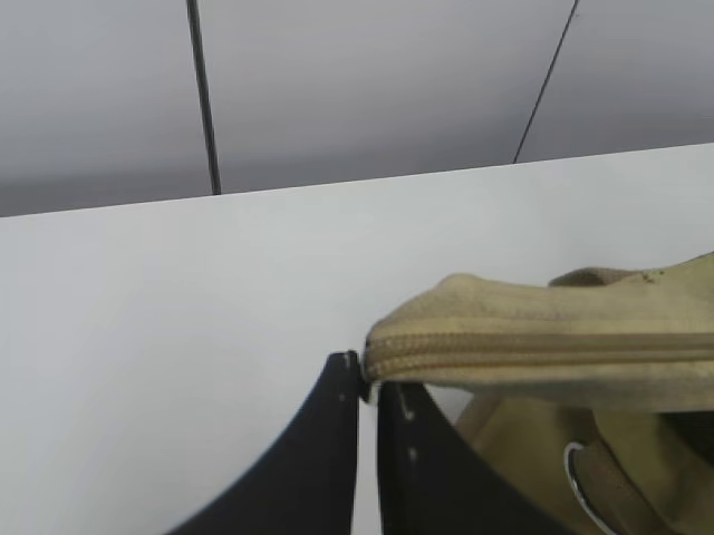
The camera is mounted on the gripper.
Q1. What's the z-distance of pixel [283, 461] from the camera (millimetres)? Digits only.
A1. 77

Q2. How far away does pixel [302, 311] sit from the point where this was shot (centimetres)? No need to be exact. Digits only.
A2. 39

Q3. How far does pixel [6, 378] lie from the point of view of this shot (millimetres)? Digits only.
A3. 340

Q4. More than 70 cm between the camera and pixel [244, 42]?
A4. No

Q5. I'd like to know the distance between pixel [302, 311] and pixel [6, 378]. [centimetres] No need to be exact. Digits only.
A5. 19

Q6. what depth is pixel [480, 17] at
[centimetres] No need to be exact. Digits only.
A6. 52

